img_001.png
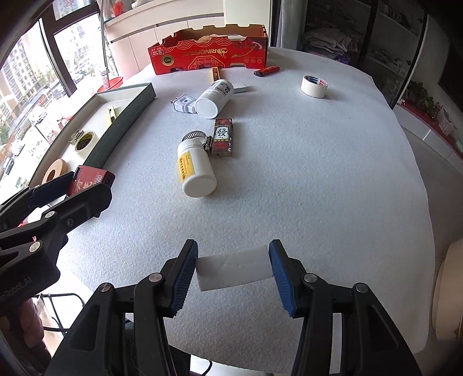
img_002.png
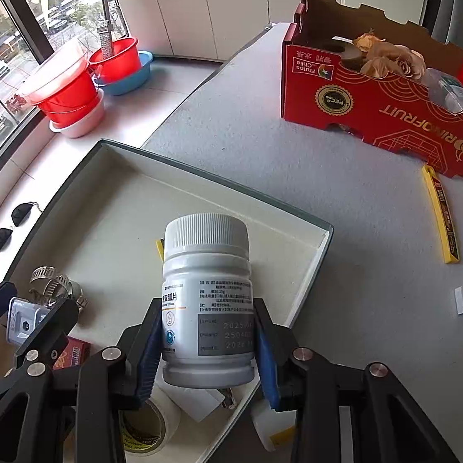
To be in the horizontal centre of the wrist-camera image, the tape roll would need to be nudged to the right.
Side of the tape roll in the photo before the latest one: right.
